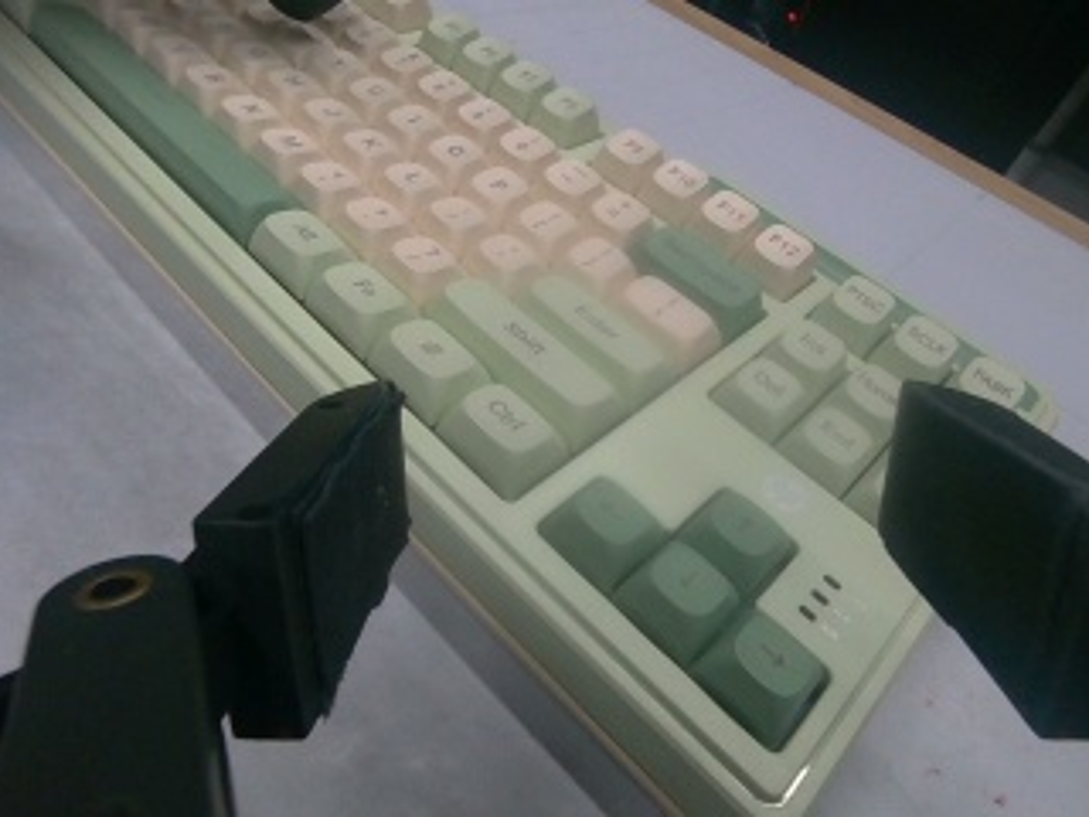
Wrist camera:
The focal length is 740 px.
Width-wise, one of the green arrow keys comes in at 1.7cm.
